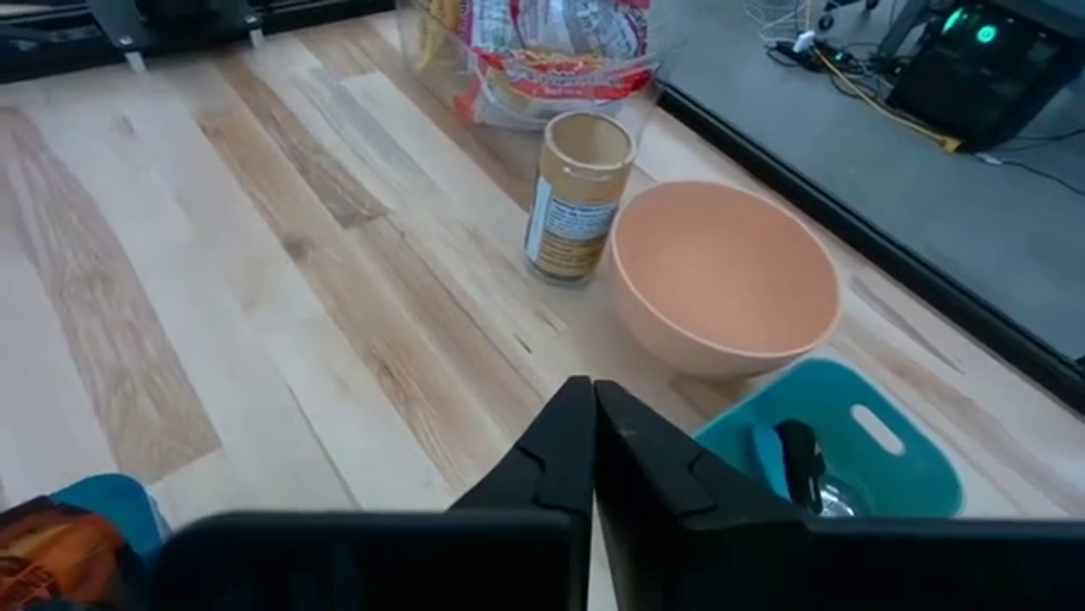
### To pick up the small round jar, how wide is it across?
My estimate is 5.3 cm.

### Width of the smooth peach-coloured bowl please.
It's about 14.8 cm across.

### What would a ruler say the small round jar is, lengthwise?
About 11.2 cm, I think.

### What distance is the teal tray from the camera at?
Roughly 34.4 cm.

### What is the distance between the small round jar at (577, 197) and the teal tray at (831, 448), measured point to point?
Close to 22.3 cm.

